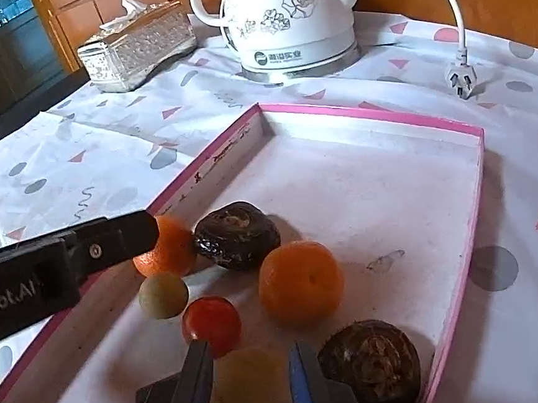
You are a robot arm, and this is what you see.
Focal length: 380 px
Input: Width of the round potato-like fruit at <163, 295> greater than 4.9 cm?
Output: no
Input: please estimate depth for the tray at <381, 186>
I need it in centimeters.
Output: The tray at <381, 186> lies at roughly 24.0 cm from the camera.
